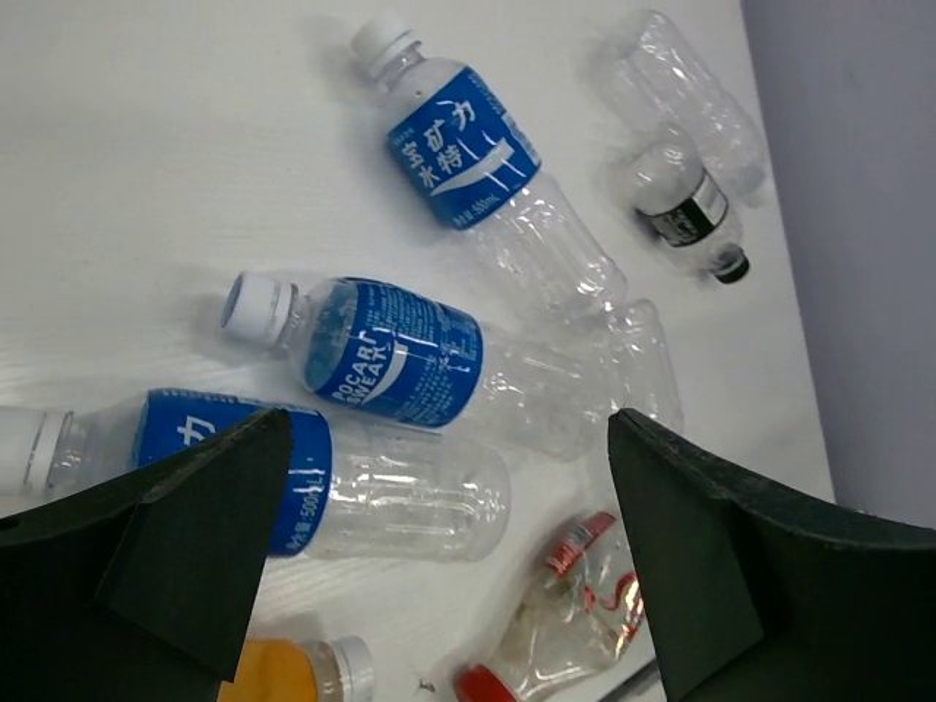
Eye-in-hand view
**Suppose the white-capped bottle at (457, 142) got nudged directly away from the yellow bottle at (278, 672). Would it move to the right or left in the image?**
Right.

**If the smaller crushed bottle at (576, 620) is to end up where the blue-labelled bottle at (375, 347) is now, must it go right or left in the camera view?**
Left.

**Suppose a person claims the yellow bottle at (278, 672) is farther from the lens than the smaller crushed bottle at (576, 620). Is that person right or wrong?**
Wrong.

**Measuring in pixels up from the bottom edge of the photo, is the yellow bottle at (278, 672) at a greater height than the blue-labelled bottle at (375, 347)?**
No.

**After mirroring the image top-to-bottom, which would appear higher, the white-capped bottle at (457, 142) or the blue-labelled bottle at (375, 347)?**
The blue-labelled bottle.

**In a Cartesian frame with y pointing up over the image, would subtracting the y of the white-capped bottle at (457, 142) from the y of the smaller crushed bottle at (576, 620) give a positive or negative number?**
Negative.

